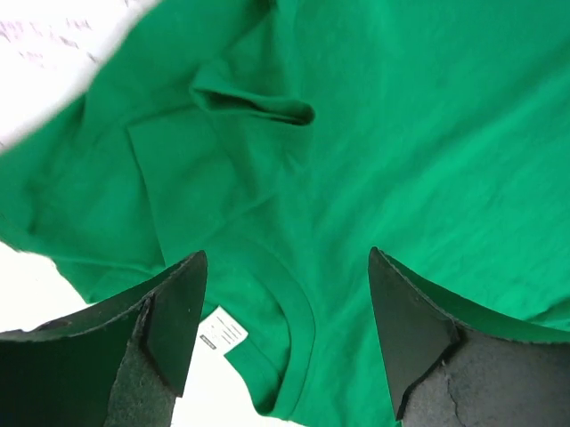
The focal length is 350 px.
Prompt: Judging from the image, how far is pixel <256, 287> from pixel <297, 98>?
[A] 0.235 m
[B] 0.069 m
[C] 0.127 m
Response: [C] 0.127 m

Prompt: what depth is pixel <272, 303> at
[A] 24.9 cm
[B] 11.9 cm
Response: [A] 24.9 cm

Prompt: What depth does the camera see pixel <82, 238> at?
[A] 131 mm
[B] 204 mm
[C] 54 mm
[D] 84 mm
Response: [B] 204 mm

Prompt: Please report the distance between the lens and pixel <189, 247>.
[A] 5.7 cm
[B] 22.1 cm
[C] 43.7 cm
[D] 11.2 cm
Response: [B] 22.1 cm

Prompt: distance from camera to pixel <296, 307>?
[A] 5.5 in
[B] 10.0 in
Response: [B] 10.0 in

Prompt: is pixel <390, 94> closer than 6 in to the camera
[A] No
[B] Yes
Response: [A] No

